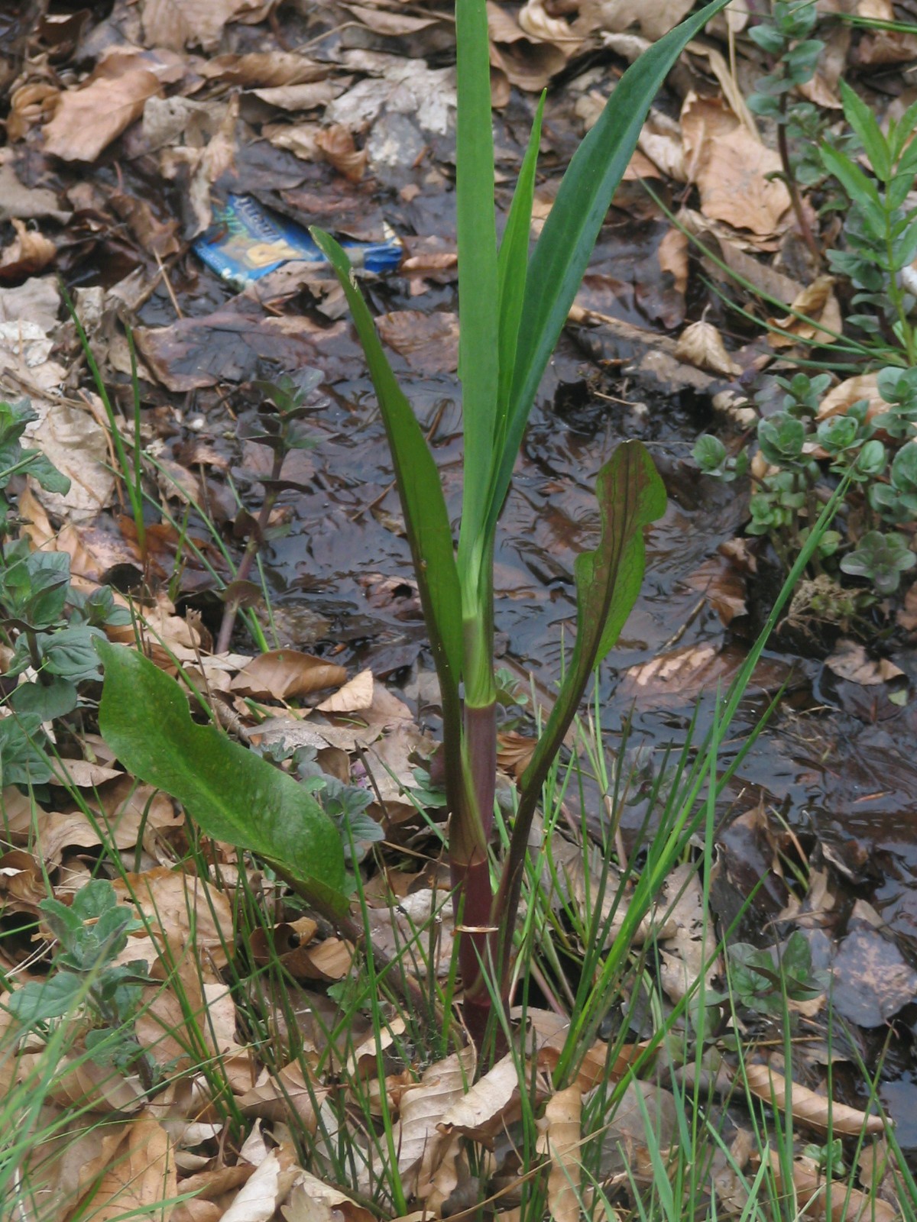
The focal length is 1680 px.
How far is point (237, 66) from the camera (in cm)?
90.9
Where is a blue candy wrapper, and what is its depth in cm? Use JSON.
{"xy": [275, 244], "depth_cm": 83.4}
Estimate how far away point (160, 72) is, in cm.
89.7
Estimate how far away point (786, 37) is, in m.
0.712
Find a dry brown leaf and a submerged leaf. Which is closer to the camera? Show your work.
Dry brown leaf: pixel (695, 674), depth: about 65.0 cm
Submerged leaf: pixel (217, 776), depth: about 46.0 cm
Depths: 46.0 < 65.0
Closer to the camera: submerged leaf
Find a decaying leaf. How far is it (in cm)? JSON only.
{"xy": [733, 169], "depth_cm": 85.1}
